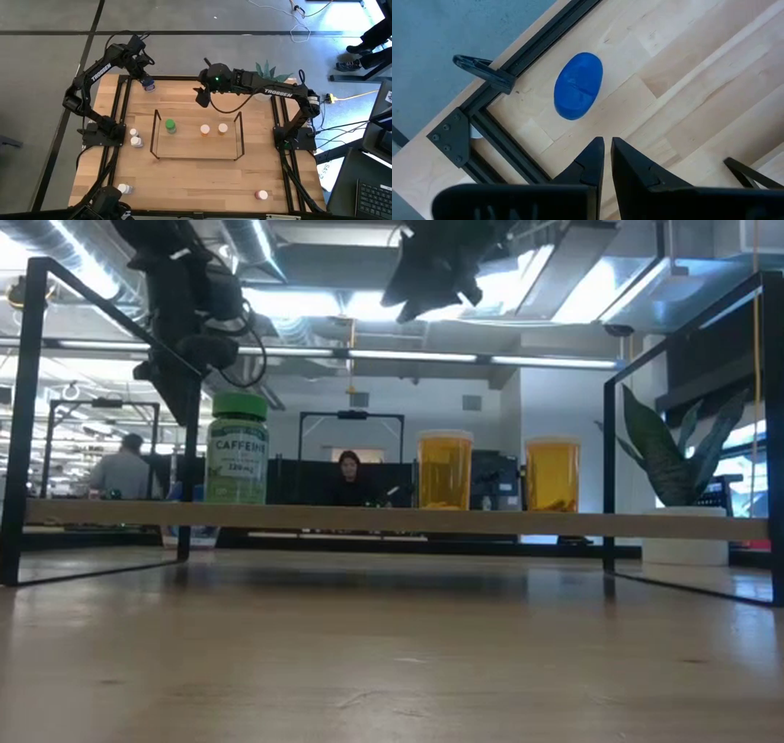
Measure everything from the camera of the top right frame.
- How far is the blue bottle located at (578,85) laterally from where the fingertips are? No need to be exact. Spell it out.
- left two centimetres
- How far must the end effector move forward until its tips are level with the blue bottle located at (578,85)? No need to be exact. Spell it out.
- eight centimetres
